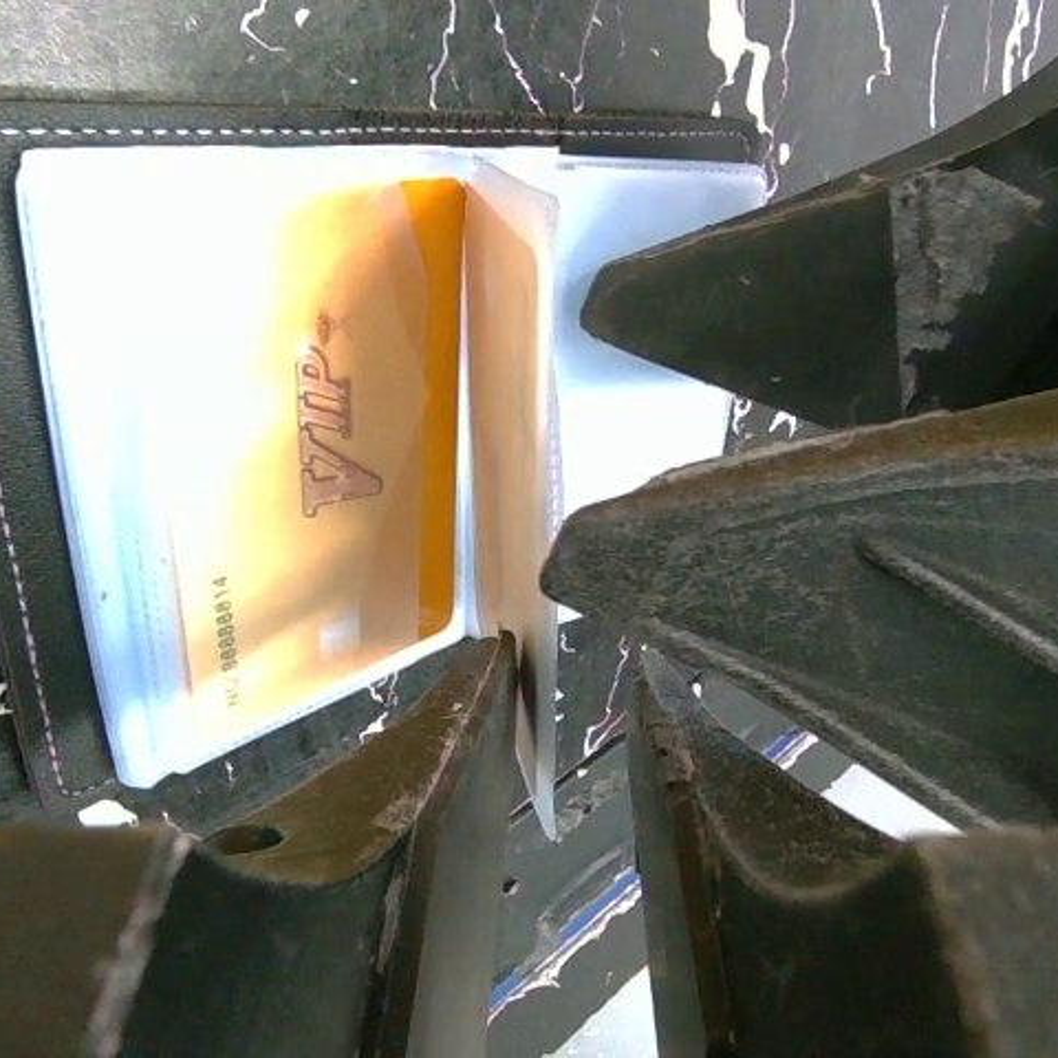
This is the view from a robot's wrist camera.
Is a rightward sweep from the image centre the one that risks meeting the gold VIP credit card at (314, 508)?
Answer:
no
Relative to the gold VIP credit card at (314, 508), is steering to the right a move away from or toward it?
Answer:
away from
